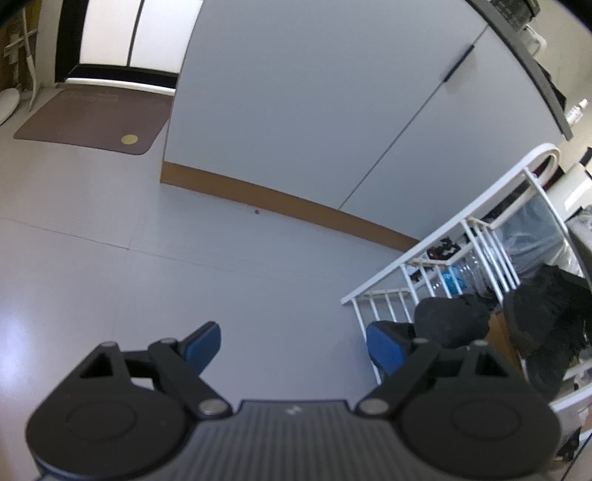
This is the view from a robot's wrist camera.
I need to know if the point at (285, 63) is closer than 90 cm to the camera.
Yep

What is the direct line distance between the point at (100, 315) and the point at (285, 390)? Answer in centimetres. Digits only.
40.3

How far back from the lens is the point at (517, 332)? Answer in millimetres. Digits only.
285

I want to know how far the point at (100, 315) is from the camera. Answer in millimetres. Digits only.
423

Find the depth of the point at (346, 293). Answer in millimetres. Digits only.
721

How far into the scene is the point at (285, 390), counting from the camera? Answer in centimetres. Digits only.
51.4

